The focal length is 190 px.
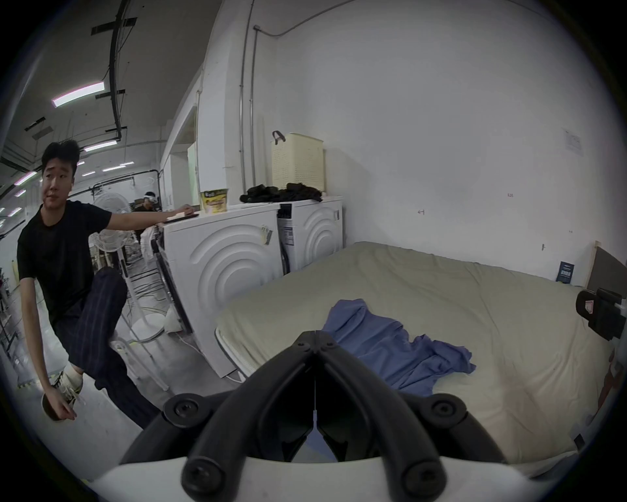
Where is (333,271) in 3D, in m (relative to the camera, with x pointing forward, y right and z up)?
(0.908, 0.099, -0.096)

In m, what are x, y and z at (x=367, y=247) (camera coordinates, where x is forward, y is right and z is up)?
(1.239, 0.369, 0.029)

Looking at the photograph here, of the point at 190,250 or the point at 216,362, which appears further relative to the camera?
the point at 216,362

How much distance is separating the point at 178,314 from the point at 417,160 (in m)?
1.628

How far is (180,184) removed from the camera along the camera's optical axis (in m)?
3.455

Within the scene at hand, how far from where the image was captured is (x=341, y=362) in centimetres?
7.3

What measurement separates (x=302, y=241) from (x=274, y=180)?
617mm

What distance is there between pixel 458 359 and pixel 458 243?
1023 millimetres

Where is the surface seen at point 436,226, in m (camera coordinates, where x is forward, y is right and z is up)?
(1.102, 0.848, 0.174)

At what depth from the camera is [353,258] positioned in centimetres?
105.8

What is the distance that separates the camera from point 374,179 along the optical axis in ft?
4.289

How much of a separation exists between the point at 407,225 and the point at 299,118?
144.4 cm

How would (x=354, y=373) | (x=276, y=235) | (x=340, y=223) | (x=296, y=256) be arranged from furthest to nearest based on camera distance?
(x=340, y=223) > (x=296, y=256) > (x=276, y=235) > (x=354, y=373)

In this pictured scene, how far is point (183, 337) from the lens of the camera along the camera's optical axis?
1050 mm

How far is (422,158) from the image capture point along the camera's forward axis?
3.370 feet

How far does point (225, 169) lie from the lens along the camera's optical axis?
1.461m

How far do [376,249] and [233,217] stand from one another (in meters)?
0.902

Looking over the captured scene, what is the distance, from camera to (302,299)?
68.3 centimetres

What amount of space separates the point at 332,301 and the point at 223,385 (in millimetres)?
765

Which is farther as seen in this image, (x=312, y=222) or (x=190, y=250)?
(x=312, y=222)

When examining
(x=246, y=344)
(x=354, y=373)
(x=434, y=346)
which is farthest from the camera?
(x=246, y=344)

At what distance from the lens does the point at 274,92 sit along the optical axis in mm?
1589

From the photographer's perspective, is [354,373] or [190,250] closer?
[354,373]
